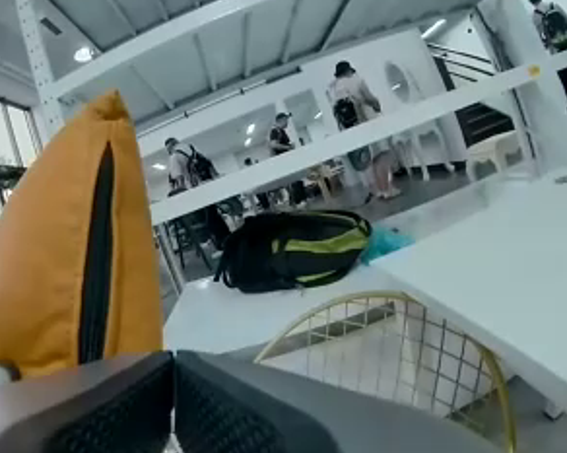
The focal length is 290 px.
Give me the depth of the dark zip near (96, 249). 5.1 inches
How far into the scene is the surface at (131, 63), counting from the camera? 23.5 inches
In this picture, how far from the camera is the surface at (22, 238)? 4.4 inches
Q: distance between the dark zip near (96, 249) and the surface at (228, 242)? 29.7 inches
